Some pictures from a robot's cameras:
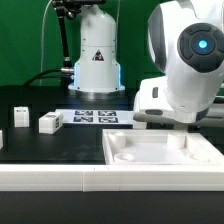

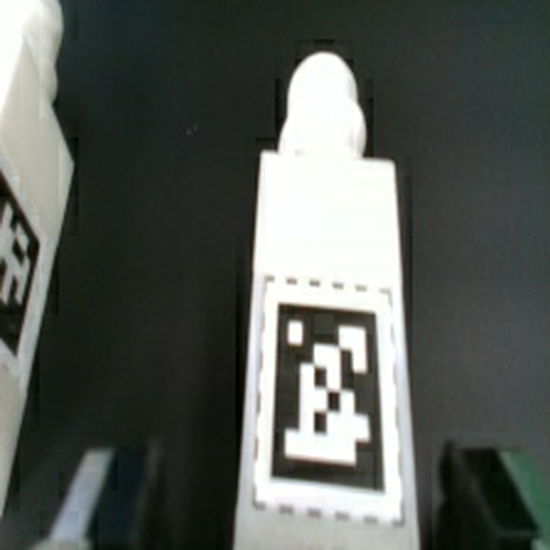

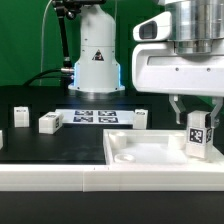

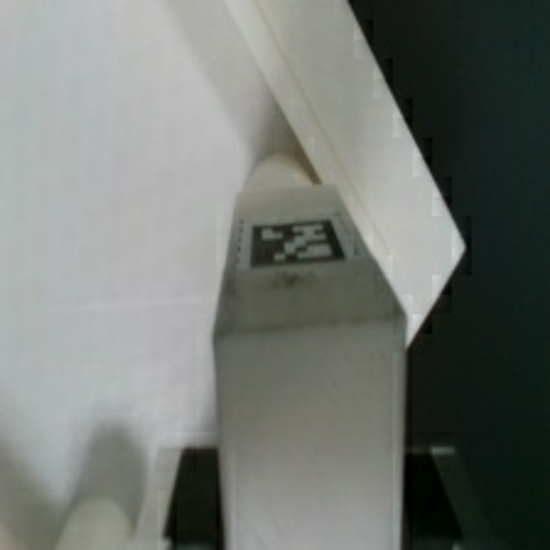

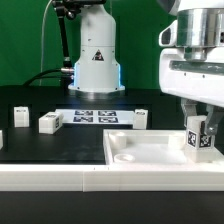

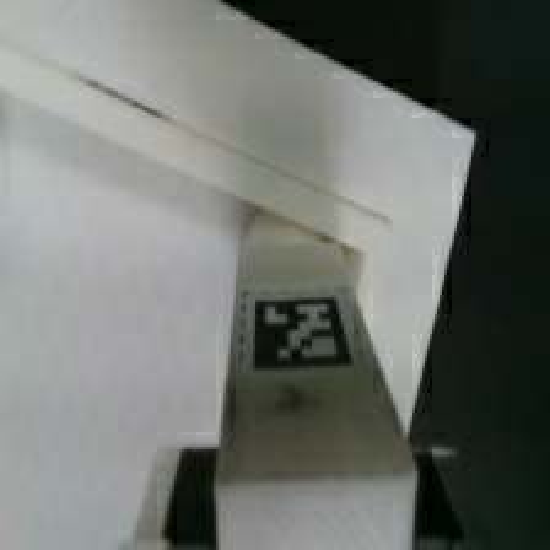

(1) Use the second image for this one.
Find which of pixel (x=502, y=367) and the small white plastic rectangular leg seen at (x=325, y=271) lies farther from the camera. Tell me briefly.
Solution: Pixel (x=502, y=367) is more distant.
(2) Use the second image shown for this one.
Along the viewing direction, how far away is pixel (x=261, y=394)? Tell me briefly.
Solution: I'd say 71 mm.
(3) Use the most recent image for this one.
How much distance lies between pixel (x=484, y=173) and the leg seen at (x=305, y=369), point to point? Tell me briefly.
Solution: It comes to 110 mm.
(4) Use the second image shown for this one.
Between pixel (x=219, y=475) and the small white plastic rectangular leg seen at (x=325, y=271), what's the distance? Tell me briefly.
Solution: Estimated: 41 mm.
